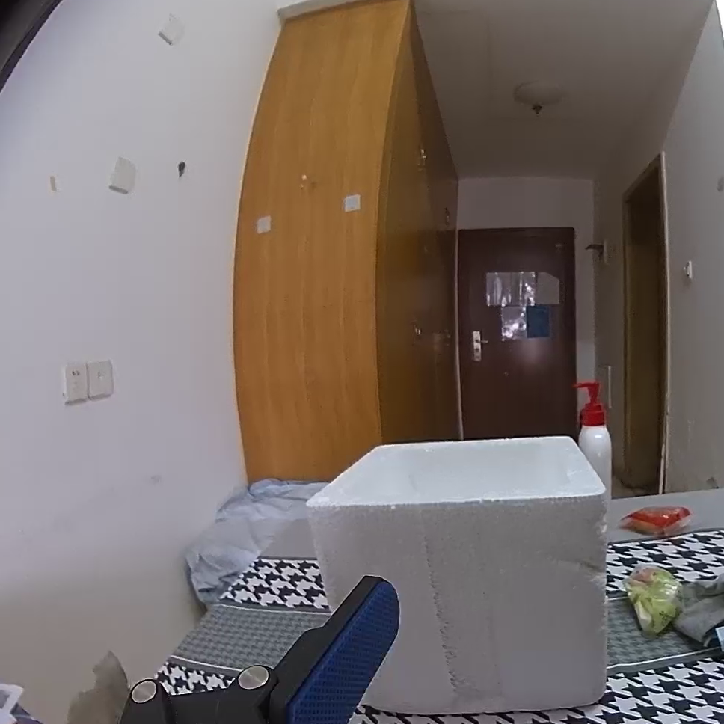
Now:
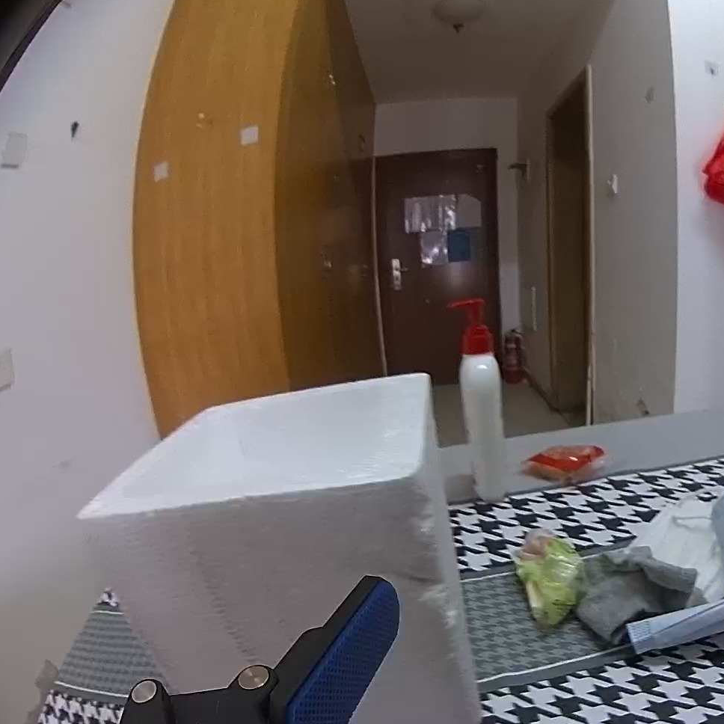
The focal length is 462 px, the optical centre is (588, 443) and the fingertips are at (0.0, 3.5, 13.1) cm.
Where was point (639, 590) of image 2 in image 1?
out of view
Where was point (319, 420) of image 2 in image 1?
[499, 459]
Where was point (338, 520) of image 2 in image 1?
[550, 520]
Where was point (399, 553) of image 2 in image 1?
[586, 546]
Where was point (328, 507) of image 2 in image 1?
[544, 511]
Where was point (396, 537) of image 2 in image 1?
[587, 535]
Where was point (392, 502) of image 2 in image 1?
[588, 510]
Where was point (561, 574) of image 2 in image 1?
[666, 592]
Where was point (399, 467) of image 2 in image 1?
[589, 489]
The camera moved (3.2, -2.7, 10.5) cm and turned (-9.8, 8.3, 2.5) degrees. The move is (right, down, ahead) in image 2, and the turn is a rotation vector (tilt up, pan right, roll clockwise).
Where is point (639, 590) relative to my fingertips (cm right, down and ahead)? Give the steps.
Match in image 1: out of view, so can't triangulate
Depth ≈ 28.5 cm
Right of the camera ≈ 3.3 cm
Down from the camera ≈ 9.4 cm
From the fingertips = (right, down, depth) - fingertips = (3.3, 9.4, 28.5) - (0.0, 3.5, 13.1) = (3.3, 5.9, 15.4) cm
Between the fingers? no
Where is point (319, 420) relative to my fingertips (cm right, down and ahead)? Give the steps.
Match in image 1: (499, 459)
Lens distortion: too large to triangulate
Depth ≈ 27.4 cm
Right of the camera ≈ -18.2 cm
Down from the camera ≈ -1.5 cm
From the fingertips = (right, down, depth) - fingertips = (-18.2, -1.5, 27.4) - (0.0, 3.5, 13.1) = (-18.2, -5.0, 14.3) cm
Between the fingers? no
